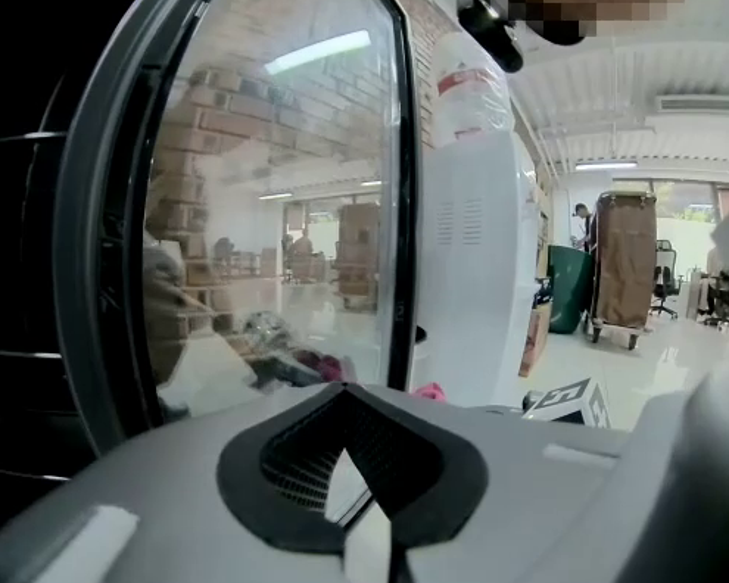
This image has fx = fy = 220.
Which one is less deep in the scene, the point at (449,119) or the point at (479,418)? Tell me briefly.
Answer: I'd say the point at (479,418).
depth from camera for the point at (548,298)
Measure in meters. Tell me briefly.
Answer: About 1.189 metres from the camera.
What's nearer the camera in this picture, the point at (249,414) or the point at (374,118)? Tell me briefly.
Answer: The point at (249,414), I think.
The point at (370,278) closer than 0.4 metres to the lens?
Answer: yes
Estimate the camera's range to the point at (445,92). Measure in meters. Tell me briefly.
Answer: About 0.537 metres from the camera.
